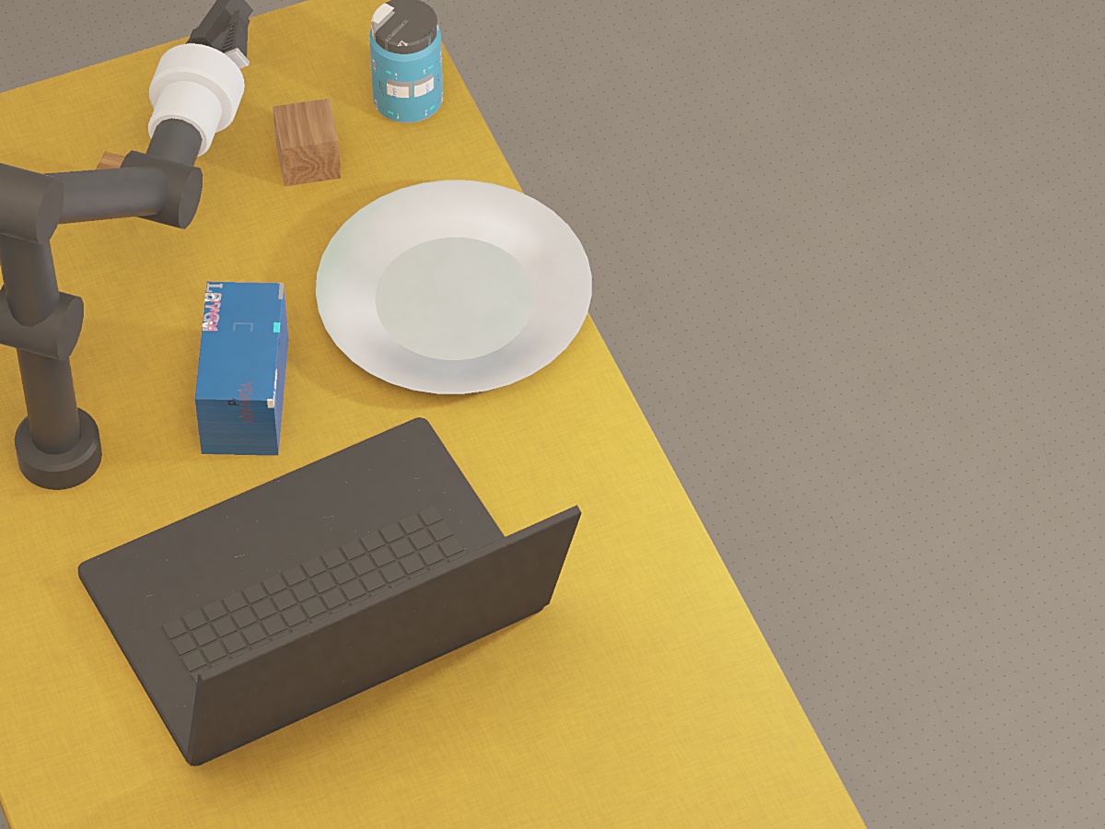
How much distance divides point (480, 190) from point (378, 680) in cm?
54.3

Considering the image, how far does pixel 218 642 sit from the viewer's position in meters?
3.47

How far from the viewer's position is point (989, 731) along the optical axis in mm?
4338

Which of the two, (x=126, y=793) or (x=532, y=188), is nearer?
(x=126, y=793)

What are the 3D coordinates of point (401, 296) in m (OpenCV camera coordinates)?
(-0.138, -0.108, 3.710)

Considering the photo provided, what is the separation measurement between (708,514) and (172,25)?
976 mm

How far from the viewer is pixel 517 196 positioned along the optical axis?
3.76 meters

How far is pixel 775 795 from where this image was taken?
3.39 meters

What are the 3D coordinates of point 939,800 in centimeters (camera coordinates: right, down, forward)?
(40.8, 40.7, 428.5)

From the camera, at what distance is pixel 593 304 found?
15.406ft

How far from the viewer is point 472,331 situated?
3685 millimetres

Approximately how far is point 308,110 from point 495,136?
108.4 centimetres

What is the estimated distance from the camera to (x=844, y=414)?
4598mm

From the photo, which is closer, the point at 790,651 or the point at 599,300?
the point at 790,651

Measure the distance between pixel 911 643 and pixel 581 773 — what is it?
3.513ft

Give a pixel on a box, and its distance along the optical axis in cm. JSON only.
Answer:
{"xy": [242, 368], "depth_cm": 356.1}

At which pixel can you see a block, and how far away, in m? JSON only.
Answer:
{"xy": [218, 22], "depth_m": 3.711}

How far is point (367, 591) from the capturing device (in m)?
3.50
